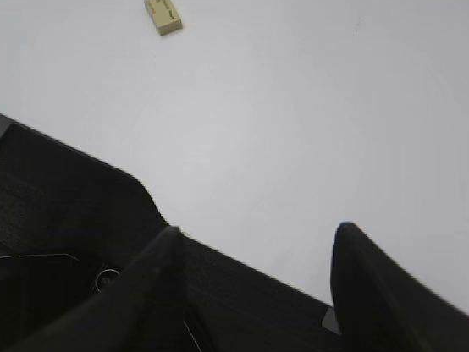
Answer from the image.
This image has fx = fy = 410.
State the lateral offset of the eraser with respect to the gripper tips. left by 0.076 metres
How far does the arm still need to advance before the fingertips are even with the eraser? 0.277 metres
